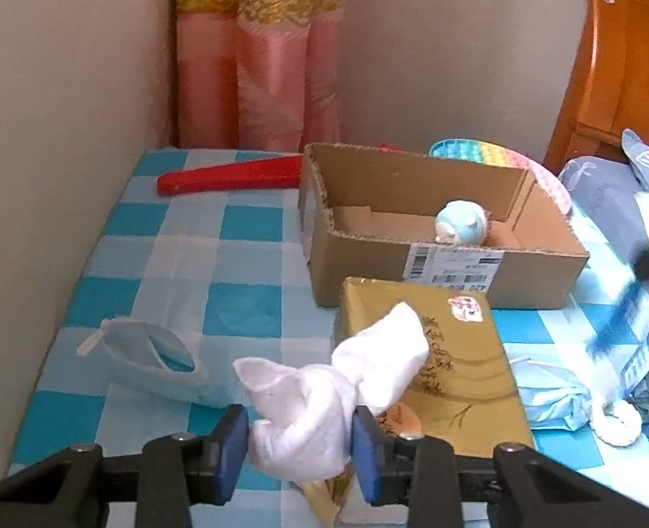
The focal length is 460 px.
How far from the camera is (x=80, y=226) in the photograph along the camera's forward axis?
330 mm

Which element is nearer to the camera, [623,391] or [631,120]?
[623,391]

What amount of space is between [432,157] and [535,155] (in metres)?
1.05

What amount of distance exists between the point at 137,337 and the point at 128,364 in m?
0.02

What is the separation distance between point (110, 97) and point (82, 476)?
1.271 ft

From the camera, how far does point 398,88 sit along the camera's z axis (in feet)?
3.73

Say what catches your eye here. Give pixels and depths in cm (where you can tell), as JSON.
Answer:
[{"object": "checked desk", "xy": [181, 262], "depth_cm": 35.9}, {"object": "gold tissue pack", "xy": [436, 368]}, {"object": "white sock", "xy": [336, 399], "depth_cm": 13.8}, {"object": "cardboard box", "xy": [436, 256], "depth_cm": 31.1}]

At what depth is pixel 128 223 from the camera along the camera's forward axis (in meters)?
0.39

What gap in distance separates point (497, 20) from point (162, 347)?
1.17 metres

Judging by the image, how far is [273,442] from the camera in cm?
12.7

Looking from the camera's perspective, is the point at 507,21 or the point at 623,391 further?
the point at 507,21

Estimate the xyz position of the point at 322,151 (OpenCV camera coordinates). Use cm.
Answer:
(-0.1, -9.8, 39.4)

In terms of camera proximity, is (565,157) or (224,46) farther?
(565,157)

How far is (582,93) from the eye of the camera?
976 millimetres

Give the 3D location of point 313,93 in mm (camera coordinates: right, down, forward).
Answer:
(-13, -251, 649)

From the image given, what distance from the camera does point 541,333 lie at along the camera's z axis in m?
0.34

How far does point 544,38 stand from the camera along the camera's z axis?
3.416ft

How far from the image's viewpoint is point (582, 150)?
3.447ft
